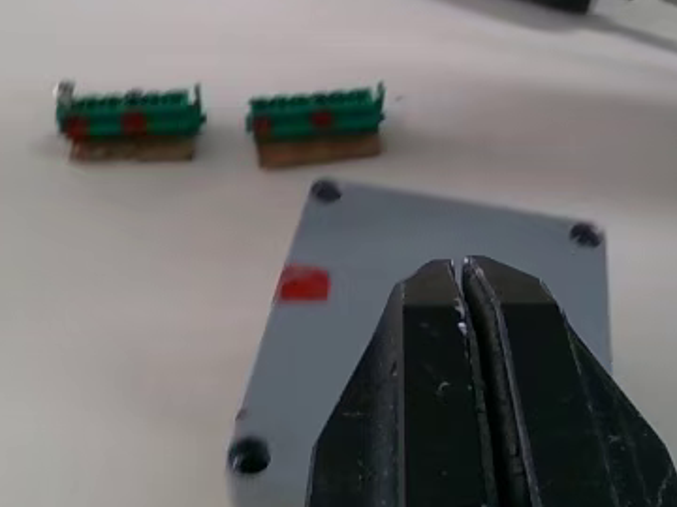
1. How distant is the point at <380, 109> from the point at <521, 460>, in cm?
21.5 cm
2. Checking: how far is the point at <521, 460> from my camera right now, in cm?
6.1 cm
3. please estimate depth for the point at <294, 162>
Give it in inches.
10.4 in
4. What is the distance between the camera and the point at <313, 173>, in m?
0.264 m
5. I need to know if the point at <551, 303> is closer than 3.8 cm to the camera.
No
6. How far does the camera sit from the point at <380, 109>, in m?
0.264 m
